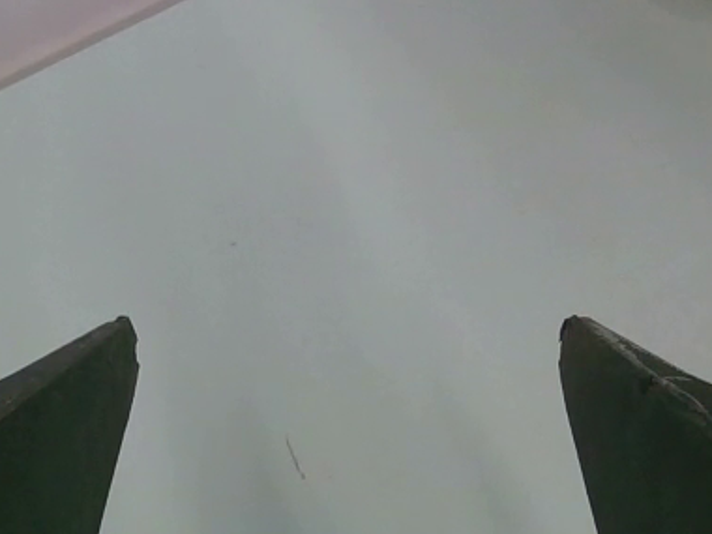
closer one (the spot at <686, 394>, the spot at <15, 295>): The spot at <686, 394>.
closer: the spot at <428, 525> or the spot at <268, 29>: The spot at <428, 525>.
the spot at <456, 317> z distance from camera: 0.41 m.
depth of the spot at <512, 533>: 0.36 m.
the spot at <424, 14> depth (from camera): 0.53 m.
Euclidean distance the spot at <512, 533> to the spot at <268, 29>: 0.39 m.
